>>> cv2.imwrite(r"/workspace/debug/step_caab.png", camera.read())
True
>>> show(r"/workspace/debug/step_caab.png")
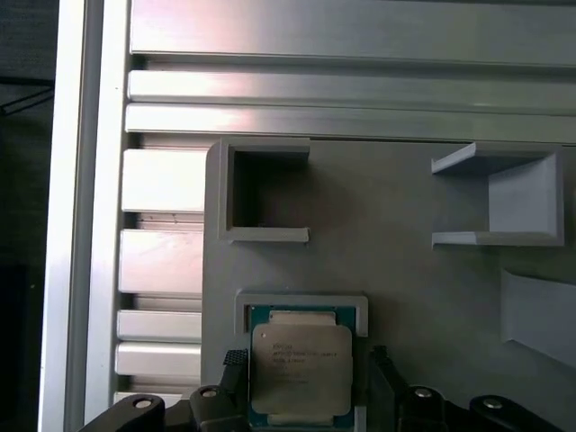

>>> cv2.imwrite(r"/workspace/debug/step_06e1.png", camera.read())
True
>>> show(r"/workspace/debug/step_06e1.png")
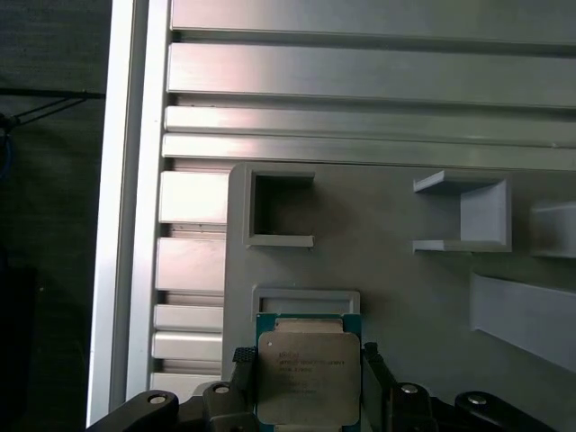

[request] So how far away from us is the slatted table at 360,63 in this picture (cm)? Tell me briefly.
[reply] In this image, the depth of the slatted table at 360,63 is roughly 21.7 centimetres.
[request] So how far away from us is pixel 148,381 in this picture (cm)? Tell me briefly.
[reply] The depth of pixel 148,381 is 20.9 centimetres.
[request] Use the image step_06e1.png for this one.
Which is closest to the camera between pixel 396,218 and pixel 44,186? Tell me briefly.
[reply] Between pixel 396,218 and pixel 44,186, the lens is nearest to pixel 396,218.
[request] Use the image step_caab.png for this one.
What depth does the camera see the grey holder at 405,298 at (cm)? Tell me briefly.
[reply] The estimated depth of the grey holder at 405,298 from the camera is 16.7 centimetres.
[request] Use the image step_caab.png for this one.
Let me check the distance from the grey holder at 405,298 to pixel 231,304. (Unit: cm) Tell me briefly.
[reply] The grey holder at 405,298 and pixel 231,304 are 8.1 centimetres apart.
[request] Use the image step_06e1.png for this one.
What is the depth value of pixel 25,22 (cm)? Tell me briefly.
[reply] The distance from the camera to pixel 25,22 is 111.2 centimetres.
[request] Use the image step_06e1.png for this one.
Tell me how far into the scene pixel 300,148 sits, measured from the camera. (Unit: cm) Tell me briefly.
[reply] Relative to the camera, pixel 300,148 sits at a depth of 21.5 centimetres.
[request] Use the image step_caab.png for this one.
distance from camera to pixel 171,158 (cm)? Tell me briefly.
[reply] The estimated depth of pixel 171,158 from the camera is 17.6 centimetres.
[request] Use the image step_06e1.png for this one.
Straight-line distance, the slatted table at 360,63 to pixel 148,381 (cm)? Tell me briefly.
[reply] A straight line from the slatted table at 360,63 to pixel 148,381 would be 23.0 centimetres long.
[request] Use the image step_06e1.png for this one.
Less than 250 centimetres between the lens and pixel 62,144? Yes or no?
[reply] Yes
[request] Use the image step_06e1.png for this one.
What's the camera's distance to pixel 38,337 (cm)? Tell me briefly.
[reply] Pixel 38,337 is at a depth of 104.6 centimetres.
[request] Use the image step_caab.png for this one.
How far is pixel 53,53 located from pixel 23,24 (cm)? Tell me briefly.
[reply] The 3D distance between pixel 53,53 and pixel 23,24 comes to 12.8 centimetres.
